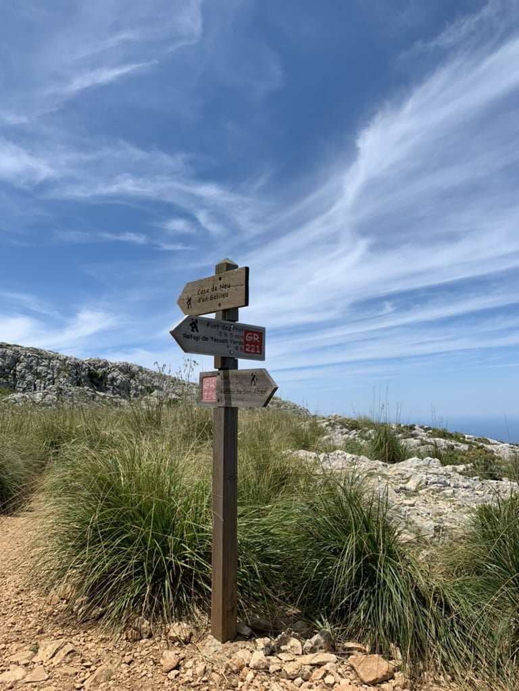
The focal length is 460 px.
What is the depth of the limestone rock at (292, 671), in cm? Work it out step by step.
Opposite edges: (281, 670), (300, 670)
True size: about 11.1 cm
Size in the image = 300 - 281 = 19 px
Depth = focal length * true size / size in the image = 460 * 11.1 / 19 = 268.7 cm
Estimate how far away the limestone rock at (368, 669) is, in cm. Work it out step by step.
Opposite edges: (350, 666), (393, 668)
True size: about 26.5 cm
Size in the image = sqrt((393 - 350)^2 + (668 - 666)^2) = 43 px
Depth = focal length * true size / size in the image = 460 * 26.5 / 43 = 283.5 cm
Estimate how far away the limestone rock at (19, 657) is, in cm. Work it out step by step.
Opposite edges: (9, 662), (35, 653)
True size: about 16.8 cm
Size in the image = sqrt((35 - 9)^2 + (662 - 653)^2) = 28 px
Depth = focal length * true size / size in the image = 460 * 16.8 / 28 = 276.0 cm
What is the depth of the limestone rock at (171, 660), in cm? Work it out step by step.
Opposite edges: (168, 650), (168, 673)
True size: about 13.7 cm
Size in the image = 673 - 650 = 23 px
Depth = focal length * true size / size in the image = 460 * 13.7 / 23 = 274.0 cm
